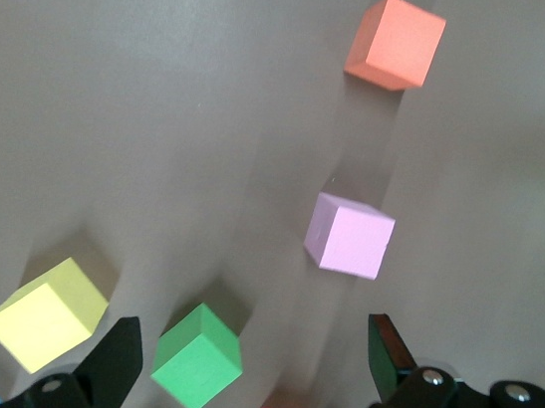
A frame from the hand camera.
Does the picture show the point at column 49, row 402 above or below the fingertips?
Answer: below
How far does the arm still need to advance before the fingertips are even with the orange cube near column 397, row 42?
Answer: approx. 7.6 inches
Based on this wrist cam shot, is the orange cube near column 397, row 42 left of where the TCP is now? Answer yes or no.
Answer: no
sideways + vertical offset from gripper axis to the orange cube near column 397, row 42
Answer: right by 4.6 inches, up by 6.4 inches
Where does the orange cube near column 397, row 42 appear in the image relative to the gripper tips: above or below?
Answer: above
